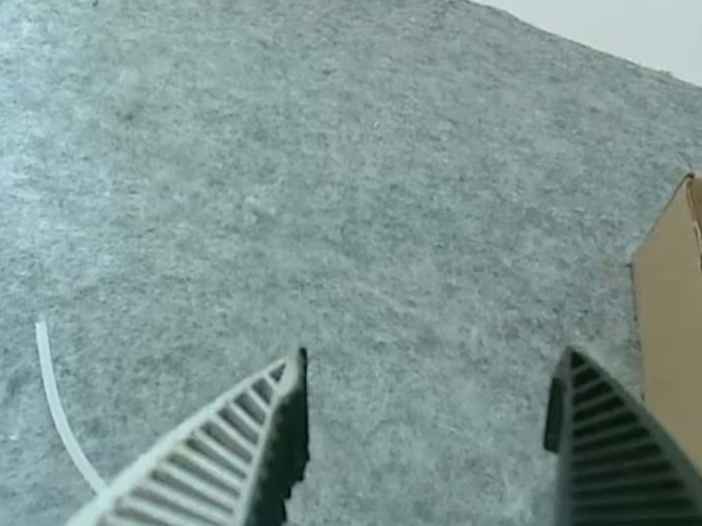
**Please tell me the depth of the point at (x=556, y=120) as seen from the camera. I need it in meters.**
~0.37 meters

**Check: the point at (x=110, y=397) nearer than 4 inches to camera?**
Nope

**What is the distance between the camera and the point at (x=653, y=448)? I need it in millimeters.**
~100 millimeters

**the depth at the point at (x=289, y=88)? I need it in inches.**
~14 inches

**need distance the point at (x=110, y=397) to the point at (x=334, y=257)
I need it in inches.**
~4 inches

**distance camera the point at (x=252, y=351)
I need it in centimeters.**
~24 centimeters

